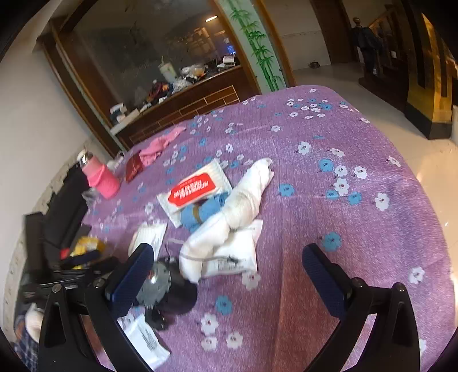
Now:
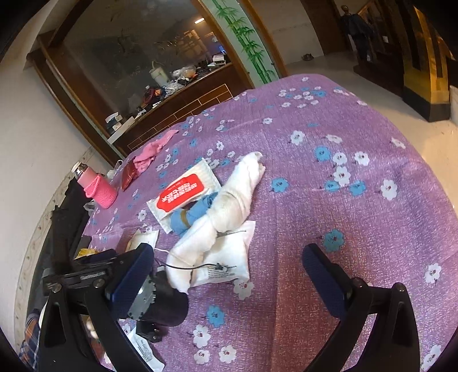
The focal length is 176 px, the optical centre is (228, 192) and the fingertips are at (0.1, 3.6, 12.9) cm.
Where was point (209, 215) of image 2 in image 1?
[224, 212]
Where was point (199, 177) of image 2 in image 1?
[210, 177]
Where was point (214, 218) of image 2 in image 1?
[229, 215]
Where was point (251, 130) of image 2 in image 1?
[261, 137]
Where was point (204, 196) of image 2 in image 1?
[215, 194]
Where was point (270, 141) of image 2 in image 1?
[278, 148]
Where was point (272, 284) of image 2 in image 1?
[277, 277]
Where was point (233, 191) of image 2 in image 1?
[245, 192]
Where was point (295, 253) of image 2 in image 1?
[298, 250]
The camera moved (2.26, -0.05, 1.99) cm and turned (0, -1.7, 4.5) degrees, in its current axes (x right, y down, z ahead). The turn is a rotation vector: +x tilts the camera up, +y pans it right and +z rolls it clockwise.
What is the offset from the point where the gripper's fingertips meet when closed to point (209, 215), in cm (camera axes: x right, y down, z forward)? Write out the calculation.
In image 1: (224, 212)
Lens distortion: small
With the camera's turn undone = (224, 212) rotated by (0, 1.7, -4.5) degrees = (231, 212)
Disparity in x = 231 - 209 = 22 px
Pixels from centre = 231 - 228 = 3 px
Depth = (focal length × move right - pixels from centre × move ahead) / disparity = (176 × 2.26 - 3 × 1.99) / 22 = (397.76 - 5.97) / 22 = 391.79 / 22 = 17.8 cm
Right of the camera = (x - centre x) × depth / focal length = (209 - 228) × 17.8 / 176 = -1.9 cm
Down from the camera = (y - centre y) × depth / focal length = (215 - 192) × 17.8 / 176 = 2.3 cm
From the fingertips = (right, down, depth) - fingertips = (-1.9, 2.3, 17.8) - (0.1, 3.6, 12.9) = (-2.0, -1.3, 4.9) cm
Between the fingers? no
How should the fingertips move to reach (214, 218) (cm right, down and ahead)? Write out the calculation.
In image 1: (229, 215)
Lens distortion: small
With the camera's turn undone = (229, 215) rotated by (0, 1.7, -4.5) degrees = (236, 215)
Disparity in x = 236 - 214 = 22 px
Pixels from centre = 236 - 228 = 8 px
Depth = (focal length × move right - pixels from centre × move ahead) / disparity = (176 × 2.26 - 8 × 1.99) / 22 = (397.76 - 15.92) / 22 = 381.84 / 22 = 17.4 cm
Right of the camera = (x - centre x) × depth / focal length = (214 - 228) × 17.4 / 176 = -1.4 cm
Down from the camera = (y - centre y) × depth / focal length = (218 - 192) × 17.4 / 176 = 2.6 cm
From the fingertips = (right, down, depth) - fingertips = (-1.4, 2.6, 17.4) - (0.1, 3.6, 12.9) = (-1.5, -1.0, 4.5) cm
Between the fingers? no
